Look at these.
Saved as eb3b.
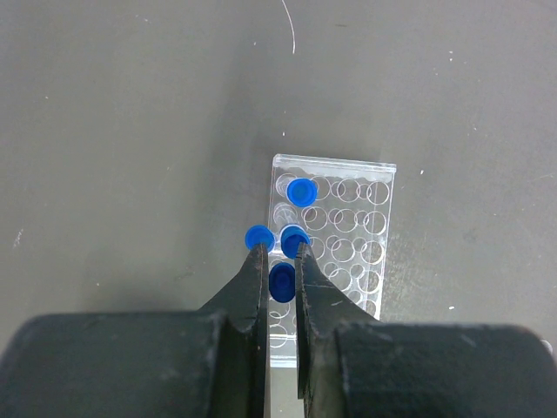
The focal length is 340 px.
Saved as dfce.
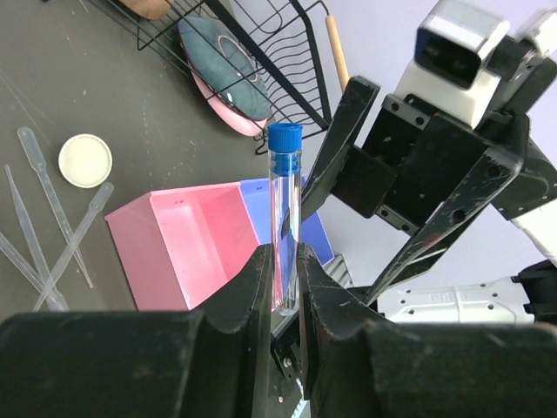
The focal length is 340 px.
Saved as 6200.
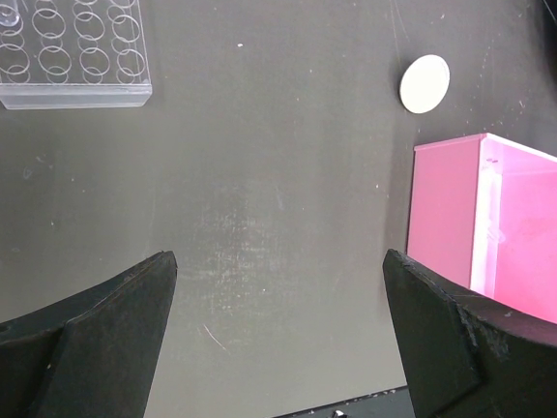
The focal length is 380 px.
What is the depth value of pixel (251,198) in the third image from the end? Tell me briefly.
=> Estimated at 23.9 centimeters.
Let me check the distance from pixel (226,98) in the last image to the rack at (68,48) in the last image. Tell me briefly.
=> That's roughly 10.6 centimeters.
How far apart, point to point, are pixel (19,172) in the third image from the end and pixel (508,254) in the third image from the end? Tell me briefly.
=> Looks like 35.5 centimeters.
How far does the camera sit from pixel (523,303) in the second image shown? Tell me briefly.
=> Estimated at 44.0 centimeters.
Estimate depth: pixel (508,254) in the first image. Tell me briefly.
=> Somewhere near 26.0 centimeters.
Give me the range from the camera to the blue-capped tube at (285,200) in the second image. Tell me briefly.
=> I'd say 13.2 centimeters.
